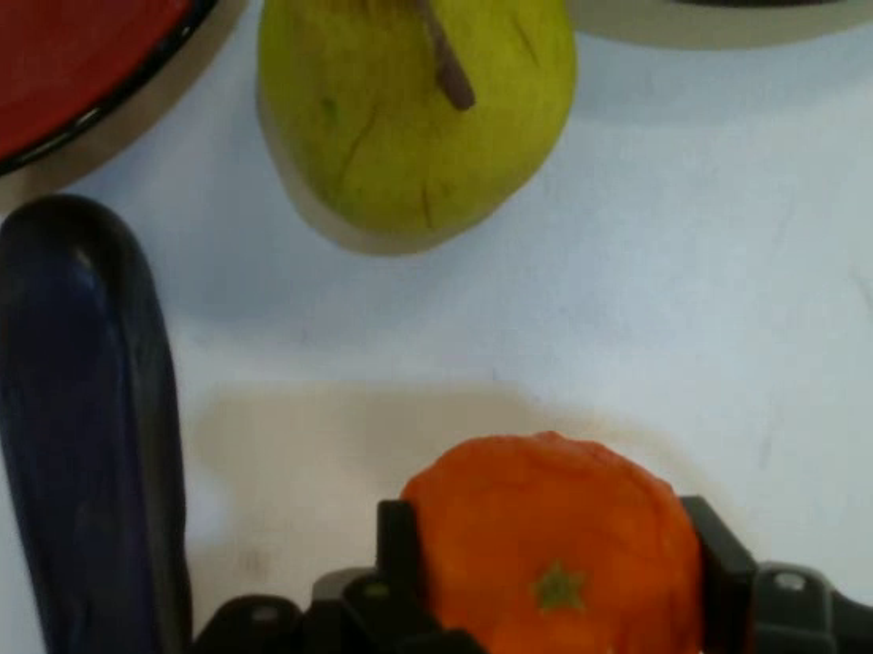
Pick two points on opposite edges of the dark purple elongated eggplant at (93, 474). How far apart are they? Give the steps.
Real span: about 4.5 cm
Edge pixels: (10, 487), (181, 462)
Span in the image = sqrt((181 - 10)^2 + (487 - 462)^2) = 173 px
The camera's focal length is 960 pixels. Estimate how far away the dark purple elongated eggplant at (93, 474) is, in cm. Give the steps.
Depth = focal length * real span / span in the image = 960 * 4.5 / 173 = 25.0 cm
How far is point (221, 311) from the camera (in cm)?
27.8
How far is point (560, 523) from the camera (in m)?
0.15
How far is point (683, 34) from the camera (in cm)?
26.4
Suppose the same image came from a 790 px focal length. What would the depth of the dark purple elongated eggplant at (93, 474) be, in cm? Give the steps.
Depth = focal length * real span / span in the image = 790 * 4.5 / 173 = 20.5 cm
